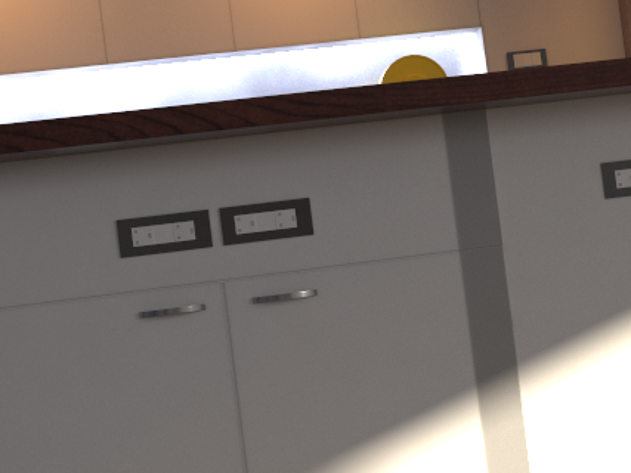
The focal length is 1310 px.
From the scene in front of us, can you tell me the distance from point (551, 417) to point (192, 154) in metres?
0.81

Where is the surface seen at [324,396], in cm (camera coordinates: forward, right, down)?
(234, 2, 29)

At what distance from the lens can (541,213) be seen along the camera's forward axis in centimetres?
240

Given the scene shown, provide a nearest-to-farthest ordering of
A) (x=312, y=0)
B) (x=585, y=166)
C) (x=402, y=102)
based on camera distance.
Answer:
(x=402, y=102) < (x=585, y=166) < (x=312, y=0)

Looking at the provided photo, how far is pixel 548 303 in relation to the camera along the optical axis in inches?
94.5

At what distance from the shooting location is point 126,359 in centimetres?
231

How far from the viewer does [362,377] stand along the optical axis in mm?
2354

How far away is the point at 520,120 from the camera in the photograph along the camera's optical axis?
7.90 feet

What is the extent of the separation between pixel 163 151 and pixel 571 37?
3192 mm

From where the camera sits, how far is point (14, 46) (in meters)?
4.94

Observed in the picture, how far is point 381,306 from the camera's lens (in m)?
2.36

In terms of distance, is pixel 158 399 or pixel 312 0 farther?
pixel 312 0

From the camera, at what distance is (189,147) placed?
234 centimetres

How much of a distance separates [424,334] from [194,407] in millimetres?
434

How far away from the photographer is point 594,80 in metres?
2.30

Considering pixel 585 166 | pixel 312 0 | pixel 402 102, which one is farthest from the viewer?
pixel 312 0

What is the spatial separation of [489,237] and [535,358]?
0.24 m

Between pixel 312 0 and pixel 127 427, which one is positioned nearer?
pixel 127 427

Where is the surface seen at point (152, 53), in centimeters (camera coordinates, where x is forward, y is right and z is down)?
(500, -62, -69)

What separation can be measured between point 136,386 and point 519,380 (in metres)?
0.69

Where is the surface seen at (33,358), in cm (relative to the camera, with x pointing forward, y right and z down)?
(229, -49, 21)

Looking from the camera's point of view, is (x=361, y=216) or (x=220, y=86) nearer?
(x=361, y=216)

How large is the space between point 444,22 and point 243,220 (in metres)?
2.97
